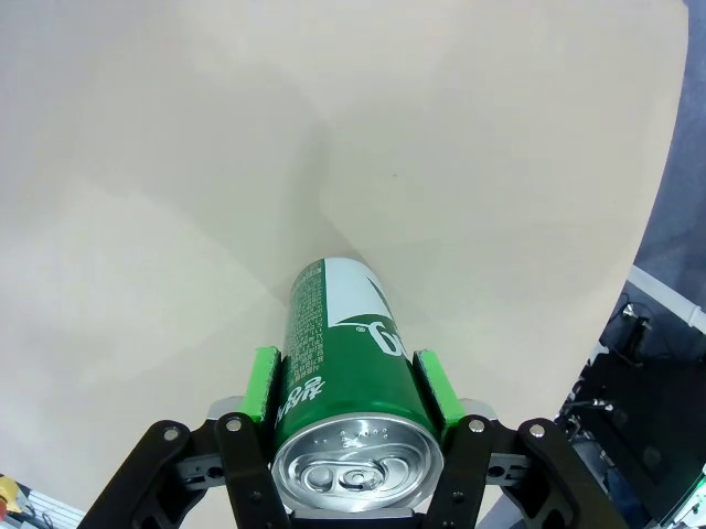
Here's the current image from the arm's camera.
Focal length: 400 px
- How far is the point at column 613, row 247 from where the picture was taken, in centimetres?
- 23.4 cm.
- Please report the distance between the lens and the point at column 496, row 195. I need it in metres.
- 0.214 m.
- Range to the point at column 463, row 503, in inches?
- 2.9 in.
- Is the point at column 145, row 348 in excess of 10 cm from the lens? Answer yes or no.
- Yes.
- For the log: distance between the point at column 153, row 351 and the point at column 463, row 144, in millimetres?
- 225 mm.
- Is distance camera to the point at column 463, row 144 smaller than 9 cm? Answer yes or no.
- No.
